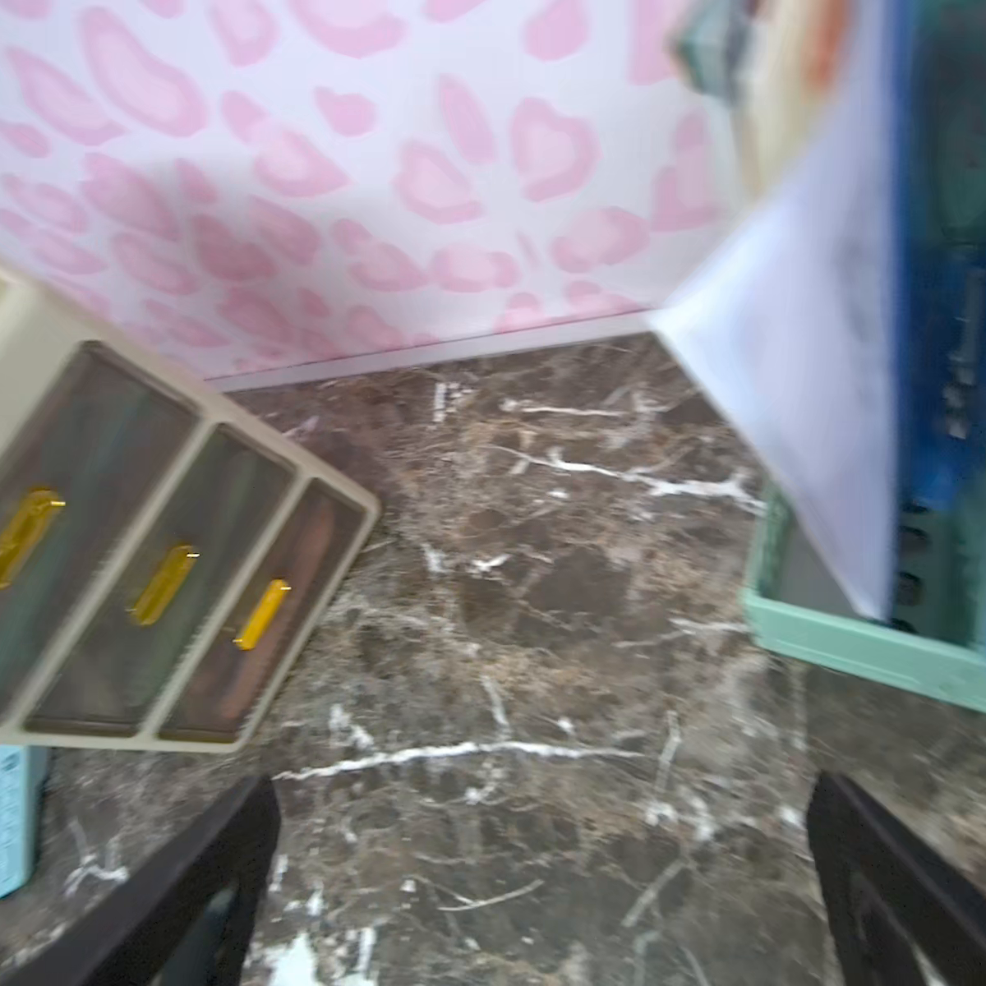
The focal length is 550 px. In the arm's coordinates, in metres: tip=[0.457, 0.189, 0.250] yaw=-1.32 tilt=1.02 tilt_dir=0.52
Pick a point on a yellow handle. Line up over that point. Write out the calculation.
Yellow handle: at (32, 518)
Where the gripper would land: (722, 818)
Offset right in the image: about -0.260 m
Offset up in the image: about 0.109 m
Image right, in the arm's axes = (cos(yaw), sin(yaw)) = (cos(-1.32), sin(-1.32)) = (0.248, -0.969)
Image up, in the arm's axes = (-sin(yaw), cos(yaw)) = (0.969, 0.248)
Move = offset right * image right + offset up * image up = -0.260 * (0.248, -0.969) + 0.109 * (0.969, 0.248) = (0.041, 0.279) m
New position = tip + move = (0.457, 0.189) + (0.041, 0.279) = (0.498, 0.468) m
Distance to move = sqrt(0.041^2 + 0.279^2) = 0.282 m
Lined up before the move (within 0.02 m)? 0.282 >= 0.02, so no
